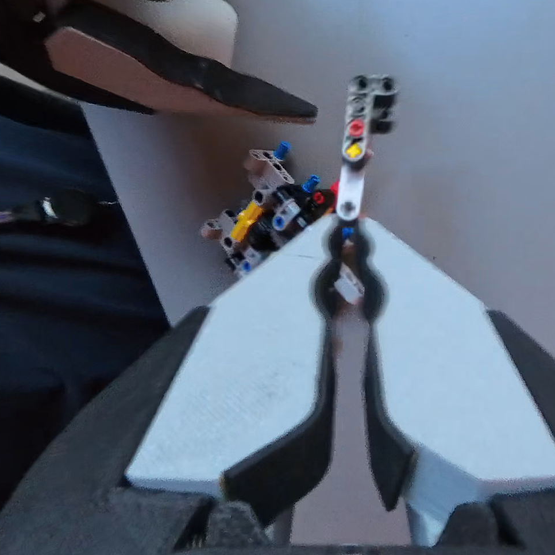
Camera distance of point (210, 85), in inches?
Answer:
Point (210, 85) sits about 6.9 in away.
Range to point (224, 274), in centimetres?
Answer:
It's 28.1 cm away.
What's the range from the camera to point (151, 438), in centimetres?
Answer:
Somewhere near 7.4 cm.
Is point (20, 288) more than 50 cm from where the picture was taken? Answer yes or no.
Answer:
no
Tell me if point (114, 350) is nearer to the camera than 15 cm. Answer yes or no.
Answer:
no
